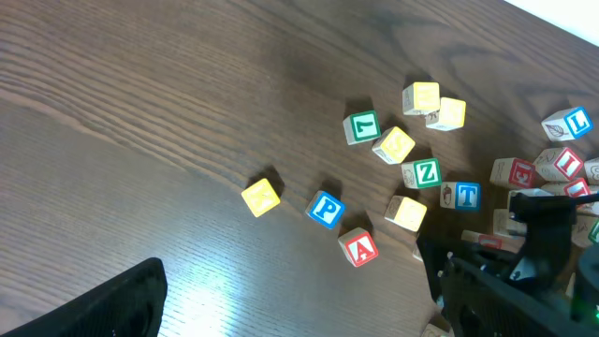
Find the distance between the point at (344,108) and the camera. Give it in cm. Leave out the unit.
36.0

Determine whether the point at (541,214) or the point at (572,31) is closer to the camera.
point at (541,214)

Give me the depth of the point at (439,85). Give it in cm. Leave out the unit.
37.4

